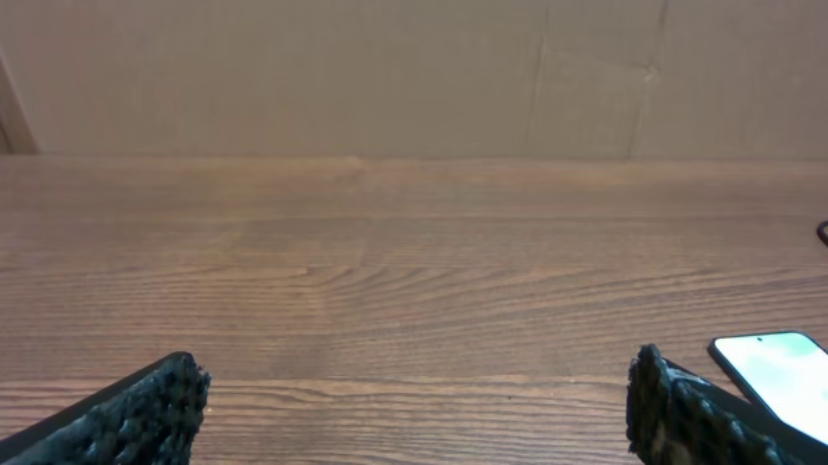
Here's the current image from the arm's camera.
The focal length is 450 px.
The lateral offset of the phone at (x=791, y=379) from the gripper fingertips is 24.4 cm right.
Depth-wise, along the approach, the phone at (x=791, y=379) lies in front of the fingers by 14.6 cm.
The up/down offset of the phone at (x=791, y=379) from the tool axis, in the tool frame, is 15.4 cm down.
